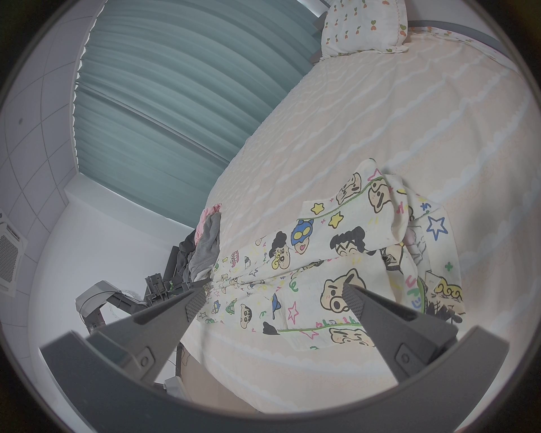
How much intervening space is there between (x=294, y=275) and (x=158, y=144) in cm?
198.3

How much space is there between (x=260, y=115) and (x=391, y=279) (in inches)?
61.26

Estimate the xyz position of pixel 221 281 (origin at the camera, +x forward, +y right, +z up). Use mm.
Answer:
(425, -155, -204)

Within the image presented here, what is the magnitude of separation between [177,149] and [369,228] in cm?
191.5

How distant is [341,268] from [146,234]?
2868mm

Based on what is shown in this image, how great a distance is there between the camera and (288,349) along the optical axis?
17.1 centimetres

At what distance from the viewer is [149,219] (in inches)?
82.58

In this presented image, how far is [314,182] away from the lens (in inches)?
11.09

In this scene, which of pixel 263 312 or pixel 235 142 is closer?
pixel 263 312

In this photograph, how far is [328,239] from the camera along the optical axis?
0.561 feet

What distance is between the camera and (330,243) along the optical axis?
167 millimetres

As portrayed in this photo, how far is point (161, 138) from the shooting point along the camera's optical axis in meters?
1.28

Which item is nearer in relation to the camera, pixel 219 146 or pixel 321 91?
pixel 321 91

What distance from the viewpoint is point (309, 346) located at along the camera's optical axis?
150 mm

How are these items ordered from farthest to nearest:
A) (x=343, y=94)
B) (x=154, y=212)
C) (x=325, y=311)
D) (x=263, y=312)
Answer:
1. (x=154, y=212)
2. (x=343, y=94)
3. (x=263, y=312)
4. (x=325, y=311)

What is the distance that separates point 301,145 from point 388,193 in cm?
31.9

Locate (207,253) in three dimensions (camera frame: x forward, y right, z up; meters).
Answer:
(0.557, -0.257, -0.146)

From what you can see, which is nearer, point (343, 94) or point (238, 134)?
point (343, 94)

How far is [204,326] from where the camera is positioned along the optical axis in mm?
406

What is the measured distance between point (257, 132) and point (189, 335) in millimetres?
1304

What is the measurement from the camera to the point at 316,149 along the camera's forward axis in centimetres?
32.0

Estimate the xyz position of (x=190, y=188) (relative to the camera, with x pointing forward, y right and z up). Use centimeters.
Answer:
(188.3, -112.7, 39.9)

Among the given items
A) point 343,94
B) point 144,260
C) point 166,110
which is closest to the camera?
point 343,94
